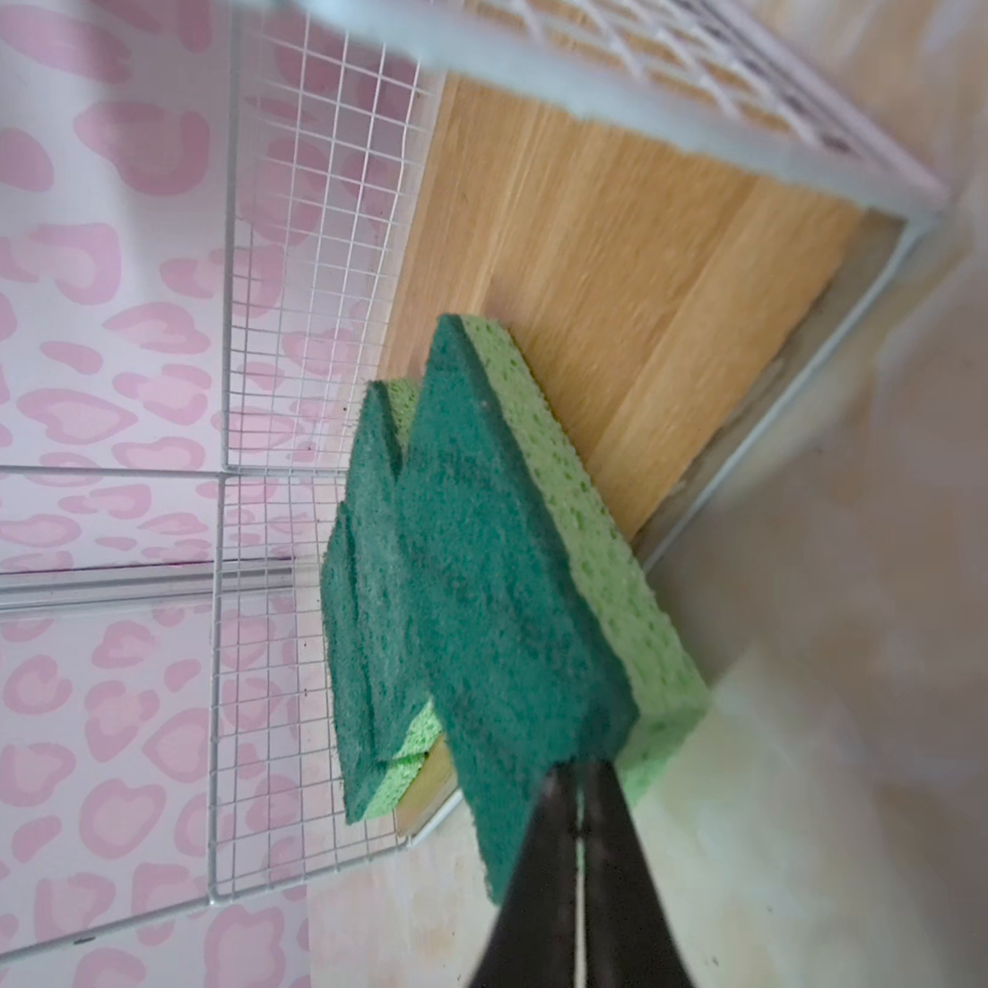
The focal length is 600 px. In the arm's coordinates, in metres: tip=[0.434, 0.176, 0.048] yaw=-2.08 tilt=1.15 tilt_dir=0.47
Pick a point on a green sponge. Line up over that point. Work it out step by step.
Green sponge: at (559, 668)
Where the gripper would land: (741, 749)
Error right in the picture ≈ -0.007 m
Error up in the picture ≈ 0.017 m
Picture right, in the arm's axes = (cos(yaw), sin(yaw)) = (cos(-2.08), sin(-2.08)) = (-0.487, -0.873)
Picture up, in the arm's axes = (-sin(yaw), cos(yaw)) = (0.873, -0.487)
Move = error right · picture right + error up · picture up = -0.007 · (-0.487, -0.873) + 0.017 · (0.873, -0.487) = (0.018, -0.002) m
Goal = tip + move = (0.434, 0.176) + (0.018, -0.002) = (0.452, 0.174) m
Length of the move = √(0.018² + (-0.002)²) = 0.018 m
Lined up to begin with (within 0.02 m)? 0.018 < 0.02, so yes
